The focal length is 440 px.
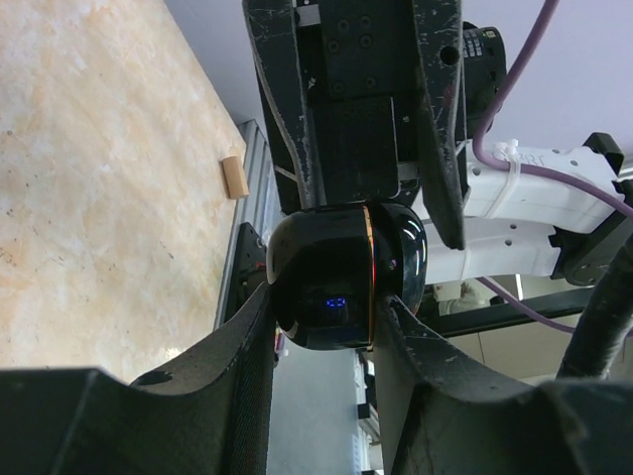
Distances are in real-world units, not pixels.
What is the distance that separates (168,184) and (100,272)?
0.139m

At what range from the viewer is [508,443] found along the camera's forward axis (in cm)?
4.6

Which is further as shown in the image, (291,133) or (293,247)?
(291,133)

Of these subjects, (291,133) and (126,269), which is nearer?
(291,133)

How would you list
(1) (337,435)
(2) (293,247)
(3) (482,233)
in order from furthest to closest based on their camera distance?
(1) (337,435), (3) (482,233), (2) (293,247)

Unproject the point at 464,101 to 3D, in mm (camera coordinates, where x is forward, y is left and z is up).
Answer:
(199, -68, 63)

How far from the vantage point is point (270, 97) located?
17.9cm

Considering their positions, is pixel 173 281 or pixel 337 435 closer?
pixel 173 281

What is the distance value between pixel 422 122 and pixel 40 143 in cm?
25.3

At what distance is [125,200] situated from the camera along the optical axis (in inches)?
14.18

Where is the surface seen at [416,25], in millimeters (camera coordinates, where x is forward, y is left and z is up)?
(177, -41, 87)

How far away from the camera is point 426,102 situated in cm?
16.8

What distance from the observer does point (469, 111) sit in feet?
0.938

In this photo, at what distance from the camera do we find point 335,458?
67.9cm

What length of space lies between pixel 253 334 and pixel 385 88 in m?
0.138

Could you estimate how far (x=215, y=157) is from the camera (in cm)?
53.9

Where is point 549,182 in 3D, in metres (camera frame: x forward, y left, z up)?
(0.352, -0.192, 0.046)

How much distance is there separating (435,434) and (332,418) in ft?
2.303

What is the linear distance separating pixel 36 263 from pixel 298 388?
0.421 metres

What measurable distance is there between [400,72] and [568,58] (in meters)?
0.563

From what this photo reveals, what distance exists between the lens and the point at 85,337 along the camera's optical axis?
287 millimetres

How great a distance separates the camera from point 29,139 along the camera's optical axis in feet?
0.927

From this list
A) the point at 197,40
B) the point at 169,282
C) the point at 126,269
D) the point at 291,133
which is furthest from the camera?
the point at 197,40
